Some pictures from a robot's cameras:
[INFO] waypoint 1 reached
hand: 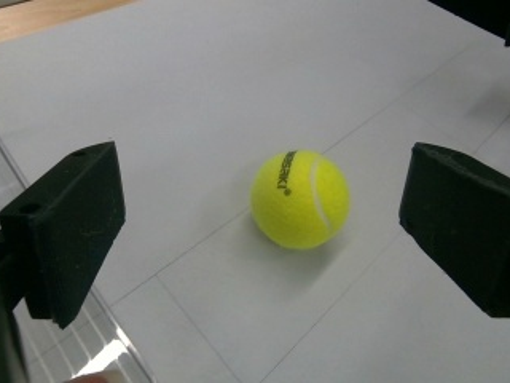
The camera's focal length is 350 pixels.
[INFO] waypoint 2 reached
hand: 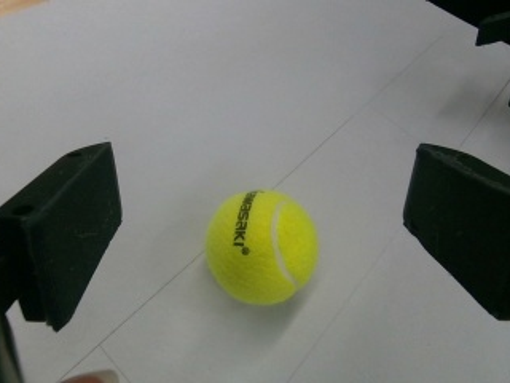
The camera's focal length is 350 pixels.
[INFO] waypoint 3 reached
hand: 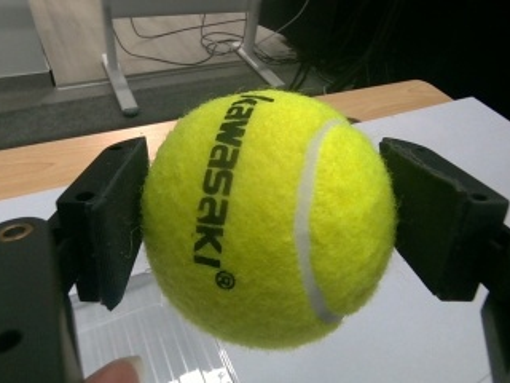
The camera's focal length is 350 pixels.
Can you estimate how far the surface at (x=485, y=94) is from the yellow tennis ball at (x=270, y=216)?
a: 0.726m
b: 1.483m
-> b: 1.483m
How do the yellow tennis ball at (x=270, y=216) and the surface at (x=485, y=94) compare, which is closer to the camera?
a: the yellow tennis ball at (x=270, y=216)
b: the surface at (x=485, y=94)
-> a: the yellow tennis ball at (x=270, y=216)
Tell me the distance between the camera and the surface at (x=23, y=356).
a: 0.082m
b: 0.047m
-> b: 0.047m
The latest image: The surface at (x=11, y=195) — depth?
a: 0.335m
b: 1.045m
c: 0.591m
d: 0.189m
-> a: 0.335m
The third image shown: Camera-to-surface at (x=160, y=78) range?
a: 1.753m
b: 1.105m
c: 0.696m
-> a: 1.753m
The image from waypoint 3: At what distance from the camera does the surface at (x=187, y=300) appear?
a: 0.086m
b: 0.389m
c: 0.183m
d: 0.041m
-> a: 0.086m
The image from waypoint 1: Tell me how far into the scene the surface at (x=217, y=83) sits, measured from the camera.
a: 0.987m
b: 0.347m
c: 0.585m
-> b: 0.347m
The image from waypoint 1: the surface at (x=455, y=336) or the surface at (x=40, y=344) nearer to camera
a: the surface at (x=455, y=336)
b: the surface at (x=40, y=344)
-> b: the surface at (x=40, y=344)
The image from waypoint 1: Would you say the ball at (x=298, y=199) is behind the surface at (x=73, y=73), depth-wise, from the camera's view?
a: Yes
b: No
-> b: No
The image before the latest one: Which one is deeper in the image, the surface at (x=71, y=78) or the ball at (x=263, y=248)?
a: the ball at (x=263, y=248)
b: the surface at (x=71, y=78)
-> b: the surface at (x=71, y=78)
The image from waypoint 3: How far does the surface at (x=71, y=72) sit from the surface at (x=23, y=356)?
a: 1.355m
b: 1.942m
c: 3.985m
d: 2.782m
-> b: 1.942m
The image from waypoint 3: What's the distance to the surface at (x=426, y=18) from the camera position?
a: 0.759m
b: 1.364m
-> b: 1.364m
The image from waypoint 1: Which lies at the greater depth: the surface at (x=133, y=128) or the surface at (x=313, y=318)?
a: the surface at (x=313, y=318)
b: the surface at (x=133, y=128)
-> b: the surface at (x=133, y=128)
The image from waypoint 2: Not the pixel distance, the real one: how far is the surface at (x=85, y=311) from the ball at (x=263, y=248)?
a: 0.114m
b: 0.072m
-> a: 0.114m
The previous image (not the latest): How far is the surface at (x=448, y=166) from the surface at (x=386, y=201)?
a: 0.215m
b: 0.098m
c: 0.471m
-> a: 0.215m
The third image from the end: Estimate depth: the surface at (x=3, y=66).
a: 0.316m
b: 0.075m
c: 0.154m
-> a: 0.316m
